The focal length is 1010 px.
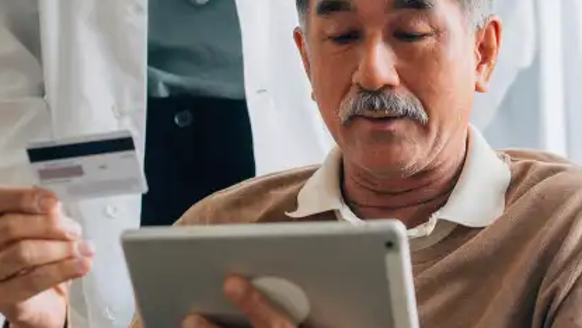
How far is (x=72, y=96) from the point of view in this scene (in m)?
1.56

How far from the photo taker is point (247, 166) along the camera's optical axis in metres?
1.56

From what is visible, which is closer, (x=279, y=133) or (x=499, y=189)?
(x=499, y=189)

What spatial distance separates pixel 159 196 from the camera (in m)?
1.54

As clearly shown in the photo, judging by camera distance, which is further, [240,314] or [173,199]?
[173,199]

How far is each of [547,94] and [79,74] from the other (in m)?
0.78

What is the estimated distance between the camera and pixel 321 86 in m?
1.10

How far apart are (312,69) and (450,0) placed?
6.7 inches

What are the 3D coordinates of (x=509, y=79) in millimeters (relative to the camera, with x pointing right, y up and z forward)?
(379, 147, 1736)

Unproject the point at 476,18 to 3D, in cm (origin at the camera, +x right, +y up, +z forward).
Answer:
(21, 16, 113)

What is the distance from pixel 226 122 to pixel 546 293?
70 centimetres

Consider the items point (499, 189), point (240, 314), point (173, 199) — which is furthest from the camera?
point (173, 199)

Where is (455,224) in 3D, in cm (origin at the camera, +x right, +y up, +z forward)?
(17, -6, 106)

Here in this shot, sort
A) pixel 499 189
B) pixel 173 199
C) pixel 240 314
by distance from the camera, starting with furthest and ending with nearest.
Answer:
pixel 173 199
pixel 499 189
pixel 240 314

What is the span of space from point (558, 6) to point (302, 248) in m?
1.21

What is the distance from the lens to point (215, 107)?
60.9 inches

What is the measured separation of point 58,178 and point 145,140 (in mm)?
704

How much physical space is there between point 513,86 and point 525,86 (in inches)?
0.9

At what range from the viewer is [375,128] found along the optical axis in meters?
1.07

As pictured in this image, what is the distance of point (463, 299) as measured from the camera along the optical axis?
1013 millimetres

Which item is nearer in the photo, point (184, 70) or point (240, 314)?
point (240, 314)

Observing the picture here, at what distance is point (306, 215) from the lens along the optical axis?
1165 millimetres

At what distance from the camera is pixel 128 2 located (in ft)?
5.02
